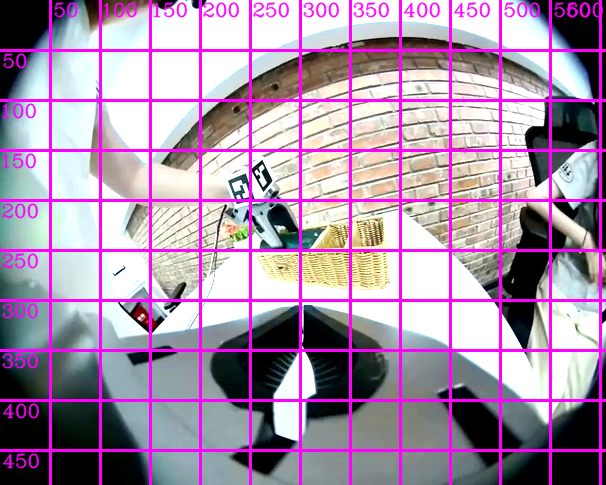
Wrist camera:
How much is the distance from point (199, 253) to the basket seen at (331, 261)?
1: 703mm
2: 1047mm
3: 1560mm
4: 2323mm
2
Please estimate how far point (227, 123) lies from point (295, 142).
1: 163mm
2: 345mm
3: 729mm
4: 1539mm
2
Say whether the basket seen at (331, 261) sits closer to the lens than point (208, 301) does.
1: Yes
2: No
1
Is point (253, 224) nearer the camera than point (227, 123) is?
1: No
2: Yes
2
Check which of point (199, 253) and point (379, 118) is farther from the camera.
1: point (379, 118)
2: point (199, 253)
2
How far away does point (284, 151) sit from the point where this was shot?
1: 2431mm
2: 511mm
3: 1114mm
2
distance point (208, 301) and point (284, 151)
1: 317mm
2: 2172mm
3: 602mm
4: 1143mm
3
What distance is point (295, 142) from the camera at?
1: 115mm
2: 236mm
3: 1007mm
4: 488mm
4
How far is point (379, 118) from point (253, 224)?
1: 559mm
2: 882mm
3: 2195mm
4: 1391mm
1
